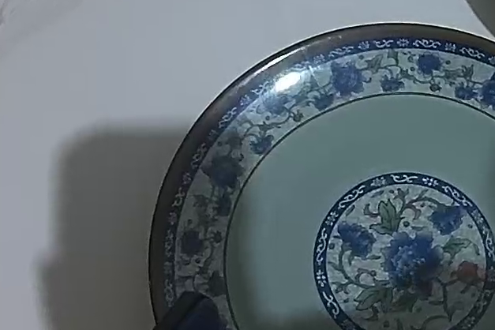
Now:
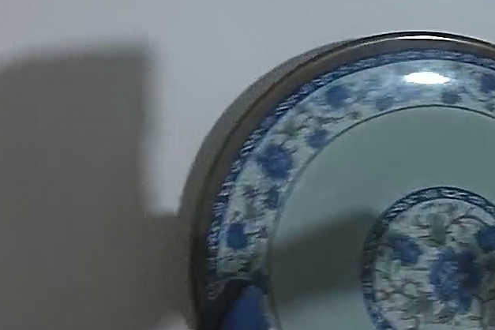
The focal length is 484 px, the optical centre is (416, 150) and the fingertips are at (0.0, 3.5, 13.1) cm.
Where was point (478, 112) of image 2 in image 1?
[422, 94]
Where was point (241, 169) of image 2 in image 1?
[192, 180]
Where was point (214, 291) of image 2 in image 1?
[171, 295]
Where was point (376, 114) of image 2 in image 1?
[318, 113]
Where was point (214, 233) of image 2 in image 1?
[169, 240]
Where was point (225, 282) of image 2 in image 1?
[181, 288]
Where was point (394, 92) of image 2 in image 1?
[333, 89]
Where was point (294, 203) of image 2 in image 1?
[244, 207]
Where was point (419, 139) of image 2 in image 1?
[364, 130]
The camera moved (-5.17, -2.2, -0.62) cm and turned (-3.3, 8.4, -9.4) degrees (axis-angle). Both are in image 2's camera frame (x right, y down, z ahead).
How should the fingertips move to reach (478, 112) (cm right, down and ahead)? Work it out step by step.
In image 1: (422, 94)
Lens distortion: small
Corrected for the turn = (422, 94) rotated by (3.3, -8.4, 9.4) degrees = (362, 61)
Disparity in x = 362 - 478 = -116 px
Pixels from centre = 362 - 416 = -54 px
Depth = (focal length * move right - pixels from centre * move ahead) / disparity = (484 * (-5.17) - (-54) * (-0.62)) / (-116) = (-2502.28 - 33.48) / (-116) = -2535.76 / (-116) = 21.9 cm
Right of the camera = (x - centre x) * depth / focal length = (478 - 416) * 21.9 / 484 = 2.8 cm
Down from the camera = (y - centre y) * depth / focal length = (112 - 150) * 21.9 / 484 = -1.7 cm
From the fingertips = (right, down, depth) - fingertips = (2.8, -1.7, 21.9) - (0.0, 3.5, 13.1) = (2.8, -5.2, 8.8) cm
Is that point where the fingertips would close? no
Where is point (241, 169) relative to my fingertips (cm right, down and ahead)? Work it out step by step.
In image 1: (192, 180)
Lens distortion: too large to triangulate
Depth ≈ 17.3 cm
Right of the camera ≈ -6.5 cm
Down from the camera ≈ 0.7 cm
From the fingertips = (right, down, depth) - fingertips = (-6.5, 0.7, 17.3) - (0.0, 3.5, 13.1) = (-6.5, -2.8, 4.2) cm
Is that point where the fingertips would close? no
